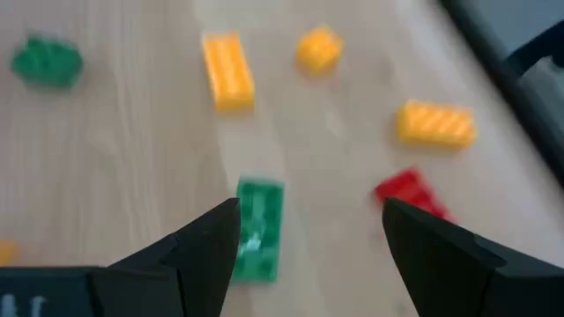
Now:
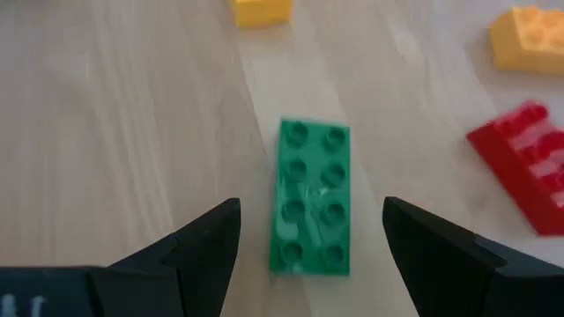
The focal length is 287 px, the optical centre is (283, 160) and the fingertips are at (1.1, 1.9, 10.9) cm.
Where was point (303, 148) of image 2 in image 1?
[251, 199]
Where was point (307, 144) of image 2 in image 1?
[254, 198]
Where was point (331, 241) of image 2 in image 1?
[264, 259]
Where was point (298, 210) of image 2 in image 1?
[245, 239]
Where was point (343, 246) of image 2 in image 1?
[273, 263]
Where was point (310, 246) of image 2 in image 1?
[251, 261]
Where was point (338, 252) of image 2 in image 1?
[269, 266]
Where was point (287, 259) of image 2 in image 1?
[235, 268]
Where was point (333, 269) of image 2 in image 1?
[266, 277]
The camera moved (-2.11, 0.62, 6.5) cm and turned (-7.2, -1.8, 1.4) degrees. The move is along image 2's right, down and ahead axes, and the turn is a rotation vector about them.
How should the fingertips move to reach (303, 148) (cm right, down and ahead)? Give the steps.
Match in image 1: (251, 199)
Lens distortion: small
With the camera's turn undone = (251, 199) rotated by (7.2, 1.8, -1.4) degrees = (261, 163)
Parallax in x = 261 − 303 = -42 px
Pixels from centre = 261 − 283 = -22 px
Depth = (focal length × move right − pixels from centre × move ahead) ÷ parallax = (287 × (-2.11) − (-22) × 6.5) ÷ (-42) = (-605.57 − (-143)) ÷ (-42) = -462.57 ÷ (-42) = 11.0 cm
Right of the camera = (x − centre x) × depth ÷ focal length = (303 − 283) × 11.0 ÷ 287 = 0.8 cm
Down from the camera = (y − centre y) × depth ÷ focal length = (148 − 160) × 11.0 ÷ 287 = -0.5 cm
Offset = (right, down, depth) − fingertips = (0.8, -0.5, 11.0) − (1.1, 1.9, 10.9) = (-0.3, -2.4, 0.1) cm
Would closing now pinch that exact spot? no
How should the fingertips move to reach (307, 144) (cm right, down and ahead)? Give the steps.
Match in image 1: (254, 198)
Lens distortion: small
With the camera's turn undone = (254, 198) rotated by (7.2, 1.8, -1.4) degrees = (264, 162)
Parallax in x = 264 − 307 = -43 px
Pixels from centre = 264 − 283 = -19 px
Depth = (focal length × move right − pixels from centre × move ahead) ÷ parallax = (287 × (-2.11) − (-19) × 6.5) ÷ (-43) = (-605.57 − (-123.5)) ÷ (-43) = -482.07 ÷ (-43) = 11.2 cm
Right of the camera = (x − centre x) × depth ÷ focal length = (307 − 283) × 11.2 ÷ 287 = 0.9 cm
Down from the camera = (y − centre y) × depth ÷ focal length = (144 − 160) × 11.2 ÷ 287 = -0.6 cm
Offset = (right, down, depth) − fingertips = (0.9, -0.6, 11.2) − (1.1, 1.9, 10.9) = (-0.2, -2.5, 0.3) cm
Would closing now pinch that exact spot? no
